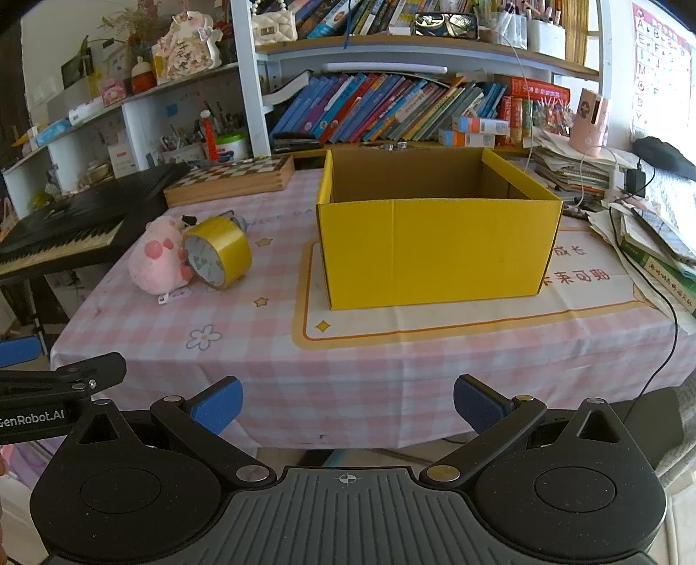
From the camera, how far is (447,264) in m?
0.300

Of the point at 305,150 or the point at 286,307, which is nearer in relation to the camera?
the point at 286,307

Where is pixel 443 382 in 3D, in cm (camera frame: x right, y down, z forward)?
(9.1, 8.0, 30.1)

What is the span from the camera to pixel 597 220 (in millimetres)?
438

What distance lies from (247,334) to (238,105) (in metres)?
0.870

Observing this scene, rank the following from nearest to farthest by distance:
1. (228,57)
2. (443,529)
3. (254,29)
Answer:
(443,529)
(254,29)
(228,57)

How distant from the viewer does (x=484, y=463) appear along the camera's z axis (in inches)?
2.30

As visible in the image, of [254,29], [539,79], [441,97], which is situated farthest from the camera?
[539,79]

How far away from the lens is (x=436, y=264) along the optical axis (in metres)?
0.299

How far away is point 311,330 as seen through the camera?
316mm

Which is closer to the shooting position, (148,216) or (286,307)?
(286,307)

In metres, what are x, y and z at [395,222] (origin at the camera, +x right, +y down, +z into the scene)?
(0.039, -0.067, 0.271)

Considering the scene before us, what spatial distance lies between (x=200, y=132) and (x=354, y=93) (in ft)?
1.595

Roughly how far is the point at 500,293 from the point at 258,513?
1.099 feet

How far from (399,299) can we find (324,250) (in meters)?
0.092

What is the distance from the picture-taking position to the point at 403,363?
0.286 m

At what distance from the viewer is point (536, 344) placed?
27.7 cm

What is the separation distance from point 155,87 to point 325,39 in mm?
476

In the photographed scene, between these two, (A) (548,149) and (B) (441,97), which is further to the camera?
(B) (441,97)

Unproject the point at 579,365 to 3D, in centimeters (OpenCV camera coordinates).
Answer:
(26.3, 7.4, 30.0)

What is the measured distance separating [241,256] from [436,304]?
22.2cm

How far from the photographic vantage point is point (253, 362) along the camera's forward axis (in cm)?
29.0

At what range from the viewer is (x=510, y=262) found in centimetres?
29.9
